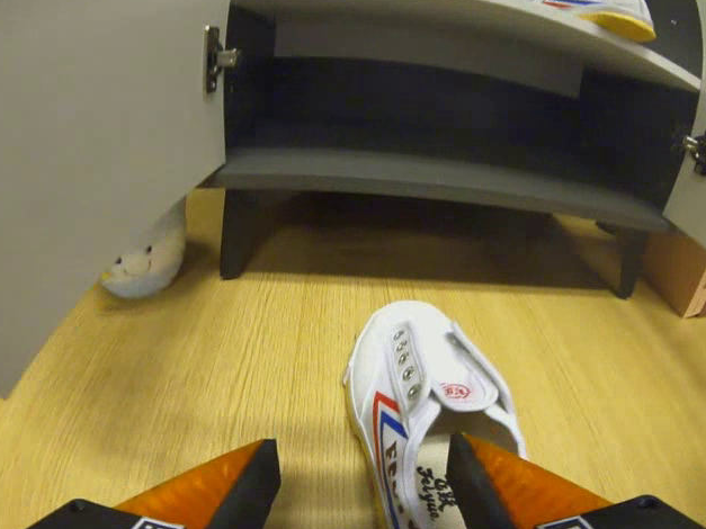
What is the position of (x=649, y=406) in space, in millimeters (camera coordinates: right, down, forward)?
(285, 149, 231)

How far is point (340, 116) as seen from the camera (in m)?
0.477

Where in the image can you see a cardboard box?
[685, 270]

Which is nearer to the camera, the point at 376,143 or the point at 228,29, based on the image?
the point at 228,29

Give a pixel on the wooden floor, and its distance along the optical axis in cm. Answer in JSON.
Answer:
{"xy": [184, 370], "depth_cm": 25.5}

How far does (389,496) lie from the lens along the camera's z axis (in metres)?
0.146

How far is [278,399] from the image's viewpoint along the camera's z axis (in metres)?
0.243

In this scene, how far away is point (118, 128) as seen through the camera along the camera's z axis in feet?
0.453

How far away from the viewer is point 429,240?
435mm

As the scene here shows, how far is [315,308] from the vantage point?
325 millimetres

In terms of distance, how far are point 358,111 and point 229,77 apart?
0.258 metres

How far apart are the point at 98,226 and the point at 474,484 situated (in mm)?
202

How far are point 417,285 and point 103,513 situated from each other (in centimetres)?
33.8

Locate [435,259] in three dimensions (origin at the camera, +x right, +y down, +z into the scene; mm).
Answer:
(94, -7, 403)

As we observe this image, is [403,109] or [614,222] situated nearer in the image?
[614,222]

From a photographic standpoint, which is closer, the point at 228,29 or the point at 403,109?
the point at 228,29

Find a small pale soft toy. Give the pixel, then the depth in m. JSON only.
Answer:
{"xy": [144, 259], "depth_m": 0.282}

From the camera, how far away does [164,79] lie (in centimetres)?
16.2

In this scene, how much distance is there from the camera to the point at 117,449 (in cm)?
18.6

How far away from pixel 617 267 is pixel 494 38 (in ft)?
1.353
